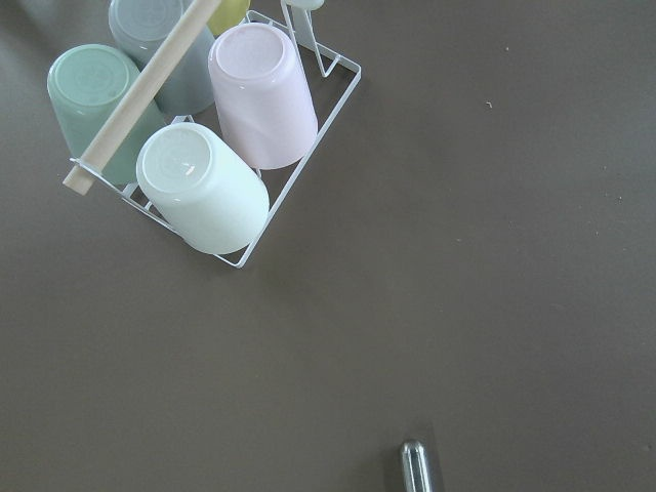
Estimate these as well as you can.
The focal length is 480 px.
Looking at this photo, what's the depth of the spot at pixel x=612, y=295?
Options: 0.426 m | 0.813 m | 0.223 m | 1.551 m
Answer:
0.426 m
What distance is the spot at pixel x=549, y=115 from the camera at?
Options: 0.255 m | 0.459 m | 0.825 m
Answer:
0.459 m
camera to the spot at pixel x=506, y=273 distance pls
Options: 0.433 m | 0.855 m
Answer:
0.433 m
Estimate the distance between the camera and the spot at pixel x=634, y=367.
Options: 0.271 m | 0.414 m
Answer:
0.414 m
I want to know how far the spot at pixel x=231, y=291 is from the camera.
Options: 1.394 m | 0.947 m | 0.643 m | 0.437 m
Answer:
0.437 m
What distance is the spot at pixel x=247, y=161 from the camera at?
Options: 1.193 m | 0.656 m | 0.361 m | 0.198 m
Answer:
0.361 m
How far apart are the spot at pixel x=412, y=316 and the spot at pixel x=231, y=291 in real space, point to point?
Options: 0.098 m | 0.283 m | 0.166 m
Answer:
0.166 m
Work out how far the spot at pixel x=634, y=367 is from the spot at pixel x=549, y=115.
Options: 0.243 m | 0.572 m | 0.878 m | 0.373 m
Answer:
0.243 m
